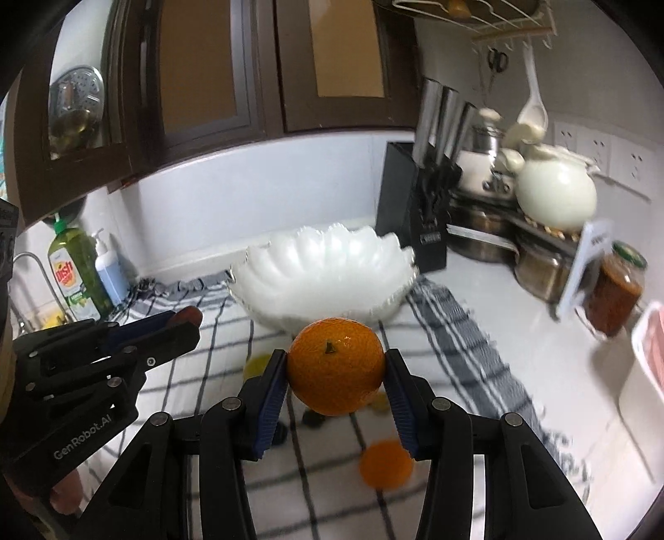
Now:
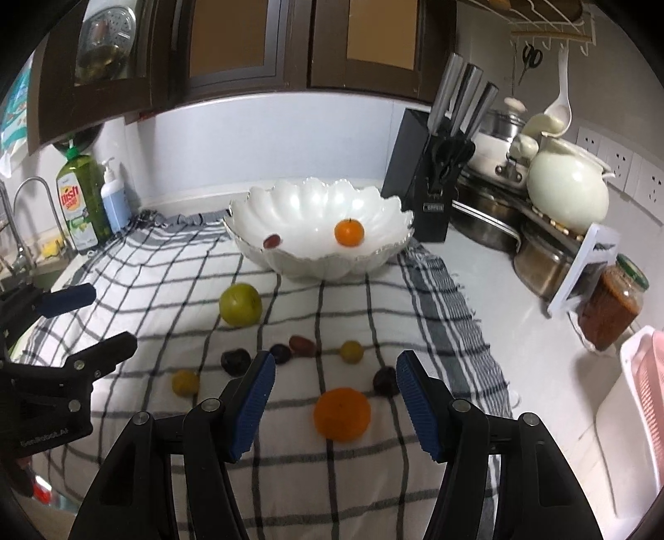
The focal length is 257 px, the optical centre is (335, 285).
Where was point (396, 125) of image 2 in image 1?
[379, 159]
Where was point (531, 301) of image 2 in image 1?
[539, 308]
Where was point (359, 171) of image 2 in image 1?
[349, 211]
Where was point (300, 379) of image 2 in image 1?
[339, 438]
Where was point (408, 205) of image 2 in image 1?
[406, 241]
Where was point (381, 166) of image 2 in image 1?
[370, 203]
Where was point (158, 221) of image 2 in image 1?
[158, 290]
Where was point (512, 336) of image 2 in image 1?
[527, 349]
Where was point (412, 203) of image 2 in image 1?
[409, 239]
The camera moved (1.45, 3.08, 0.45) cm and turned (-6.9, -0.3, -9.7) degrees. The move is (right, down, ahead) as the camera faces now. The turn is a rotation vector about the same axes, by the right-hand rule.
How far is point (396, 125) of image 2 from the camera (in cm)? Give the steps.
In image 1: (379, 159)
Lens distortion: too large to triangulate
Estimated depth ≈ 46.6 cm
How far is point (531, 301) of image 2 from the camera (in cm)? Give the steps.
In image 1: (539, 308)
Lens distortion: too large to triangulate
Estimated depth ≈ 33.5 cm
